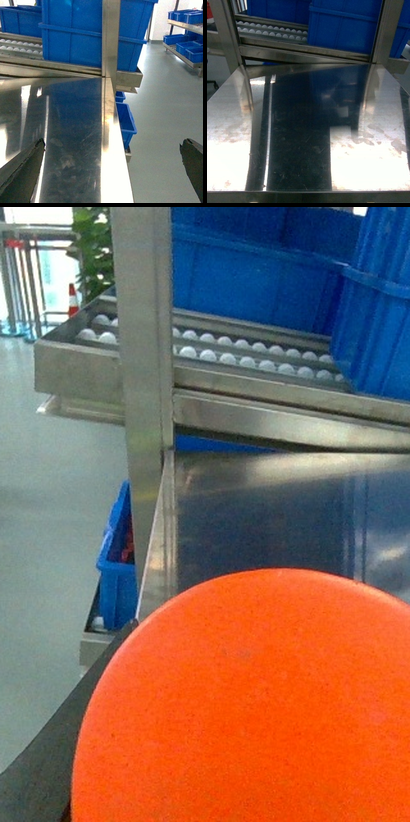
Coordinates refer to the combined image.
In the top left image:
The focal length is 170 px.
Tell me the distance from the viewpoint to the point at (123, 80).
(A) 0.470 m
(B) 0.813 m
B
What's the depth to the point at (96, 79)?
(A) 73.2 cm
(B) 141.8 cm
A
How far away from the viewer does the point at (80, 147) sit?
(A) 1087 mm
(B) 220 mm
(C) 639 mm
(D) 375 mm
D
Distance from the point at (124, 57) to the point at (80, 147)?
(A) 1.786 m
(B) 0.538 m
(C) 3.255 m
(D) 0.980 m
B
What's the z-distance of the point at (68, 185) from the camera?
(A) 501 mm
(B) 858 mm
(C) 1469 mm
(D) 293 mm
D
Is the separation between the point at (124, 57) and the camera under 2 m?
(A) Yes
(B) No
A
